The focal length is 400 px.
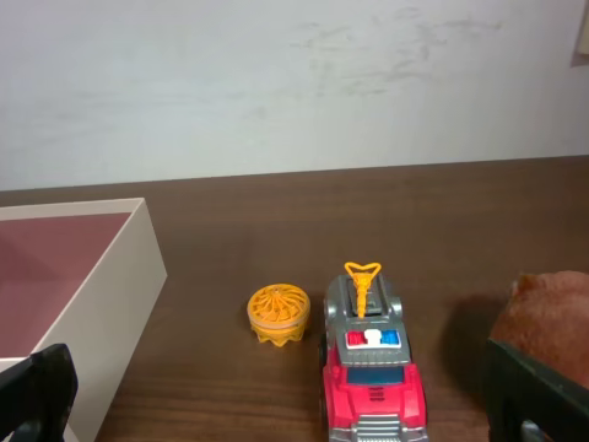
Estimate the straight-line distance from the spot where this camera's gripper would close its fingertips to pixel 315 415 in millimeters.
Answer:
198

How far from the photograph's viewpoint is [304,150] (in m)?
0.621

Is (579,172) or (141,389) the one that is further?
(579,172)

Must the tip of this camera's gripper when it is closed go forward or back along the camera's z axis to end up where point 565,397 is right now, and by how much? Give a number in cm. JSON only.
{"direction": "back", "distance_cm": 2.3}

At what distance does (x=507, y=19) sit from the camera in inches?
20.88

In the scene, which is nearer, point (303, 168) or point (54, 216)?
point (54, 216)

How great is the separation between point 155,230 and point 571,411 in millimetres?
487

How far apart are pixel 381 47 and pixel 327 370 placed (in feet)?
1.495

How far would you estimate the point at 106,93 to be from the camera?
579 millimetres

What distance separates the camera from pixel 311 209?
0.521 m

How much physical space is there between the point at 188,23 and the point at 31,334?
1.407 ft

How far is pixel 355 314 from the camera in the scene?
25.1cm

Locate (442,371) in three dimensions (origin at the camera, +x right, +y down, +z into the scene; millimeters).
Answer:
(105, 107, 292)

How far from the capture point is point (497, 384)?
0.091m

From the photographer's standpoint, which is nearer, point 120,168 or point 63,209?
point 63,209

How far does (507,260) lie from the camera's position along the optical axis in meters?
0.398

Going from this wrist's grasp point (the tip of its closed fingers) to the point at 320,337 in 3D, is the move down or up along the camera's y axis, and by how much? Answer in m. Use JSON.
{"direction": "down", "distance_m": 0.054}

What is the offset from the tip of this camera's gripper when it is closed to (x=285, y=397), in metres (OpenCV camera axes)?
(0.000, 0.089, 0.185)

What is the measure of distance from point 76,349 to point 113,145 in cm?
45.4

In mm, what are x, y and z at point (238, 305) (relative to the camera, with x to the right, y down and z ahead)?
(-52, 78, 367)

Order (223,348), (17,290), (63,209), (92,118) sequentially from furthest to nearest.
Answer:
(92,118) → (17,290) → (63,209) → (223,348)

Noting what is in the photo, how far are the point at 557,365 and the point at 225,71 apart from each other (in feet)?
1.670

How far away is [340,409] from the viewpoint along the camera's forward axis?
226 millimetres

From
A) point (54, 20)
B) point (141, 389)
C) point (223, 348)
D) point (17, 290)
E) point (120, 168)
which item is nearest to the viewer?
point (141, 389)

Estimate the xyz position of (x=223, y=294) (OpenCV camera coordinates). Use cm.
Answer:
(-6.8, 7.0, 38.1)

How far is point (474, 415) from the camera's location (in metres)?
0.262

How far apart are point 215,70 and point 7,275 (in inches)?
14.66
